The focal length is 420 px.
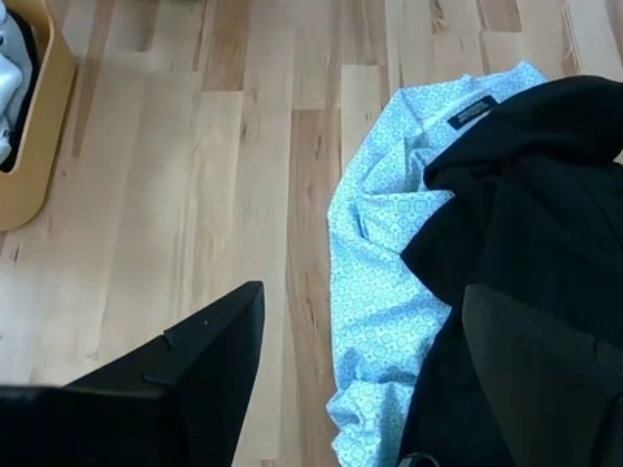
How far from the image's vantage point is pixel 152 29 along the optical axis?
41.9cm

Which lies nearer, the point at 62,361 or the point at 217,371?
the point at 217,371

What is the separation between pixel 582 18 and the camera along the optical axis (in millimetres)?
414

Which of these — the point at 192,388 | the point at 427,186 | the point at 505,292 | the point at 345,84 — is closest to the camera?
the point at 192,388

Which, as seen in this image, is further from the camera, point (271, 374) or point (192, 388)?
point (271, 374)

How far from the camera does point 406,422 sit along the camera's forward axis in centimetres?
24.8

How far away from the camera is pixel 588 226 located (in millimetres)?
235

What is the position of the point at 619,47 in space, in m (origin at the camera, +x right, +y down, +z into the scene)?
(0.305, -0.184, 0.400)

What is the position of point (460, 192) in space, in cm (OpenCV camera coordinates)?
(9.6, -2.7, 26.9)

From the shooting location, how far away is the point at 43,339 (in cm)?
31.9

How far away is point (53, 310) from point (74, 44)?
0.259 m

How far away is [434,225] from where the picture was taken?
0.890 ft

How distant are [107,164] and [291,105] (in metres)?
0.169

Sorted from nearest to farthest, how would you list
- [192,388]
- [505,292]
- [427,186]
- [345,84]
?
[192,388]
[505,292]
[427,186]
[345,84]

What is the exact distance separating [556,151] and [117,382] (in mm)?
277

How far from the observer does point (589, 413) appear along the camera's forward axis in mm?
60

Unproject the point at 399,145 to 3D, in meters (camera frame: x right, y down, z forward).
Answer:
(0.072, -0.071, 0.340)

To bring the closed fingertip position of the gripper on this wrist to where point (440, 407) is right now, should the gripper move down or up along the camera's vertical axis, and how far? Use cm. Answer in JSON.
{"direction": "down", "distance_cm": 8.5}

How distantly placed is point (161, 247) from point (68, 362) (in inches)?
4.19

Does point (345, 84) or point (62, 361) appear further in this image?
point (345, 84)

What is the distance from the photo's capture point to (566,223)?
240mm

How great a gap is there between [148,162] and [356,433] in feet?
0.897

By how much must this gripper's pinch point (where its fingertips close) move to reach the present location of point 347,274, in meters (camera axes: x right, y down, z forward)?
(0.012, 0.010, 0.194)

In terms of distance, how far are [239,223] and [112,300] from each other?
0.372 feet

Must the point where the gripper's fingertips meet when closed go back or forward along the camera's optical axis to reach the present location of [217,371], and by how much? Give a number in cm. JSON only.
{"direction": "back", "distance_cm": 3.5}

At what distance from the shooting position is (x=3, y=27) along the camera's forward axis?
31.5cm

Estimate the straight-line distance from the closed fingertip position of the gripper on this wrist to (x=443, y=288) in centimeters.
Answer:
16.9
